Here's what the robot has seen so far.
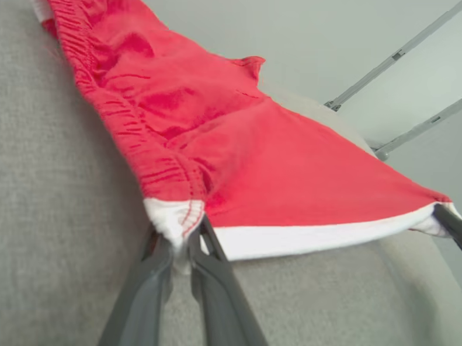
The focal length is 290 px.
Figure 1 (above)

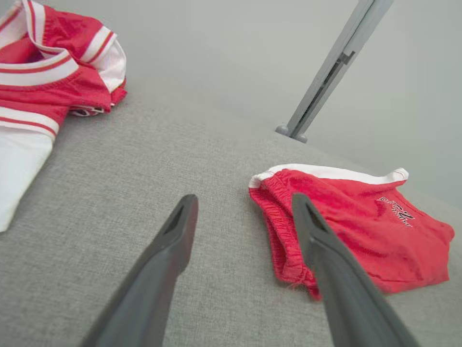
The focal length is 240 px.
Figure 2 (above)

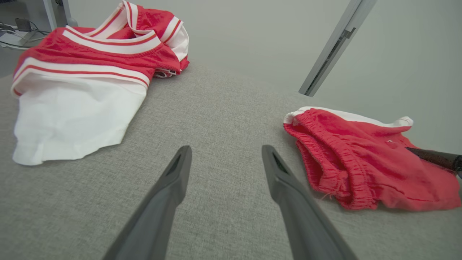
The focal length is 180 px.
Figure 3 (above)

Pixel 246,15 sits 0.59 metres from the camera.
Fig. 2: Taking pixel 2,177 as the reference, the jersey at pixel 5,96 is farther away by 0.03 metres.
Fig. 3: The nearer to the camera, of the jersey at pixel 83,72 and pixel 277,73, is the jersey at pixel 83,72.
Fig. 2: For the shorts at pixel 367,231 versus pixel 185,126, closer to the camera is the shorts at pixel 367,231.
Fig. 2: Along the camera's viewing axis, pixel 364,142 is 0.77 metres out.
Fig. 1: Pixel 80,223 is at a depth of 0.12 metres.
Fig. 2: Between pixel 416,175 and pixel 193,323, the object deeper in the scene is pixel 416,175.
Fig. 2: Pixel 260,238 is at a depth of 0.22 metres.
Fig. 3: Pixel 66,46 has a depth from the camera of 0.19 metres.
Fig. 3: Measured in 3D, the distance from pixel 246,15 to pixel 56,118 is 0.63 metres.
